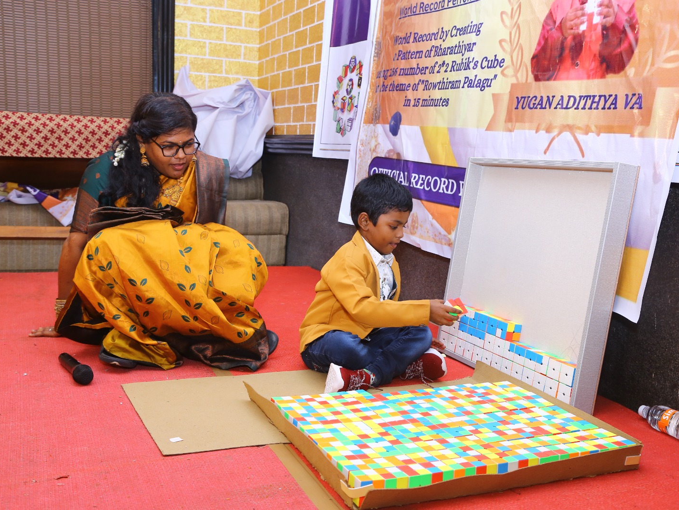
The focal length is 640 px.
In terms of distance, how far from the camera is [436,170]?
8.44 ft

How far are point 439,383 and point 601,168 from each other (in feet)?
2.60

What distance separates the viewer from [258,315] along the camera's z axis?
7.09 ft

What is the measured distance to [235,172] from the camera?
13.5 feet

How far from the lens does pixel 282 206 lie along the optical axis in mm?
4097

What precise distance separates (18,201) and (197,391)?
2.26 m

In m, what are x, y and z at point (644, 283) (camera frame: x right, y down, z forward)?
(0.83, 0.08, 1.74)

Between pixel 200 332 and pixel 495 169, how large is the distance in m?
1.15

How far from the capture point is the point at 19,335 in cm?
227

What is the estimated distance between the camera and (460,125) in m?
2.42

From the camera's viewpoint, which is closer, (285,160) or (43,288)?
(43,288)

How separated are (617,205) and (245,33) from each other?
11.5ft

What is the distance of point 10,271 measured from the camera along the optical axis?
347cm

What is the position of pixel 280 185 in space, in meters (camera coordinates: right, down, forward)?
(-0.39, -0.46, 4.26)

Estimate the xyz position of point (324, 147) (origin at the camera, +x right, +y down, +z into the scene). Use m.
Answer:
(-0.08, -0.60, 3.56)

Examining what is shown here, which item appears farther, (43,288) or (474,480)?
(43,288)

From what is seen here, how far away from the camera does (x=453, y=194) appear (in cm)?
247

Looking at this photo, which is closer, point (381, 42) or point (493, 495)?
point (493, 495)

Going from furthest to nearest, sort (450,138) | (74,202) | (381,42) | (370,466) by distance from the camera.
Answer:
1. (74,202)
2. (381,42)
3. (450,138)
4. (370,466)

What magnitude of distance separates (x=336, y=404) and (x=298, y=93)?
9.04 feet

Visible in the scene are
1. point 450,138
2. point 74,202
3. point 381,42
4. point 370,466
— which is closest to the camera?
point 370,466

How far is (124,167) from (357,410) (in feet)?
3.87

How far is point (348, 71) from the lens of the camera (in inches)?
130
